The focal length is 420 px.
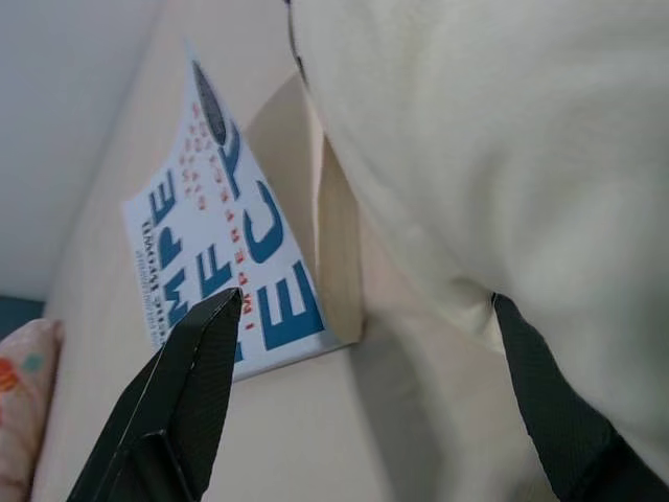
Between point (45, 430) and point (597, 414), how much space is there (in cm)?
93.5

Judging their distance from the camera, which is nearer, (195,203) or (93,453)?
(93,453)

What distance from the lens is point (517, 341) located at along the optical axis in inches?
3.38

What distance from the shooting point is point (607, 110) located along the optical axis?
66 mm

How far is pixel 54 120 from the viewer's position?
2.789ft

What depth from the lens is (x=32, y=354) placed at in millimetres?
801

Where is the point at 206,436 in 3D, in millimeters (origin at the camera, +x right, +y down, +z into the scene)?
(-24, 35, 78)

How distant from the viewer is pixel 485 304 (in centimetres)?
10.2

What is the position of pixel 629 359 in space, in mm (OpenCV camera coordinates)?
(43, 17, 61)

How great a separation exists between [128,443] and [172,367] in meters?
0.01

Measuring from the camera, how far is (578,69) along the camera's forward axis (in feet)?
0.23

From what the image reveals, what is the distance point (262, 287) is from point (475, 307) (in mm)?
80

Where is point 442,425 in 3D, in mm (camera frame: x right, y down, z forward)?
(28, 47, 110)

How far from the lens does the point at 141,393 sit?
73mm

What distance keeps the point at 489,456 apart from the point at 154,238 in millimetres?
215

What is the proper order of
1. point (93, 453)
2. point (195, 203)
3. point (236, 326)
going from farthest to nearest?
point (195, 203) > point (236, 326) > point (93, 453)

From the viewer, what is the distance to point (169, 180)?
23.7 cm

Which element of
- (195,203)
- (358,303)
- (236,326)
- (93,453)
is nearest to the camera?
(93,453)

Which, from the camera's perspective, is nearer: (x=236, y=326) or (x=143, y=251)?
(x=236, y=326)

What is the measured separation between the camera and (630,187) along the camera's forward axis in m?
0.06

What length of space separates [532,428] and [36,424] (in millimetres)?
915

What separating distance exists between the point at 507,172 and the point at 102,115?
0.97 metres
